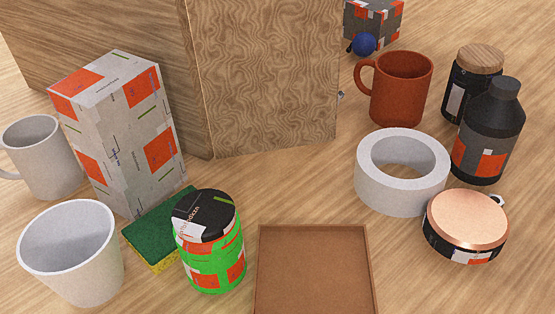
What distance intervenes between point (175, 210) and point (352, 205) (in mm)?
225

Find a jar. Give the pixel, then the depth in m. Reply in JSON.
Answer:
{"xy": [470, 78], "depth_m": 0.571}

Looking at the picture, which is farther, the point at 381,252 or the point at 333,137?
the point at 333,137

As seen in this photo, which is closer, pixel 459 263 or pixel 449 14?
pixel 459 263

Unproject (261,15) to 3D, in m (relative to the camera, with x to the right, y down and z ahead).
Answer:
(-0.017, -0.153, 0.472)

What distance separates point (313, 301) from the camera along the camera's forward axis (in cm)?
43.6

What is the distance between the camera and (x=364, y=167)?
508 millimetres

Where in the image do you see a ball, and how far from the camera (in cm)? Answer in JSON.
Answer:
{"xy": [364, 44], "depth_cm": 74.8}

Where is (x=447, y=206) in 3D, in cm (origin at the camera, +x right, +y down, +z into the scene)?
(18.7, 5.4, 47.7)

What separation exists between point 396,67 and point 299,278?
35.4cm

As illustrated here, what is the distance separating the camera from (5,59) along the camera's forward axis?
826 millimetres

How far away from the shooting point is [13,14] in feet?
2.043

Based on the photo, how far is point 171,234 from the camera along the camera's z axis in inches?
18.82

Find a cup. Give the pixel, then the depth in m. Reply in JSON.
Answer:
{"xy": [71, 246], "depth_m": 0.464}

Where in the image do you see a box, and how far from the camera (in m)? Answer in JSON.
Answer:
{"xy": [373, 19], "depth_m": 0.762}

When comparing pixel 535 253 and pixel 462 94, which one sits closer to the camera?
pixel 535 253

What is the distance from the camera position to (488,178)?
1.752 feet

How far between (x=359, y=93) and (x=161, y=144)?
1.116 feet

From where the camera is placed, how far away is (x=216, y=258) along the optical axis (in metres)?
0.402

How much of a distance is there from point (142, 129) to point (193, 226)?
142 mm

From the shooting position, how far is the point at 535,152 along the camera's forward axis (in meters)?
0.584
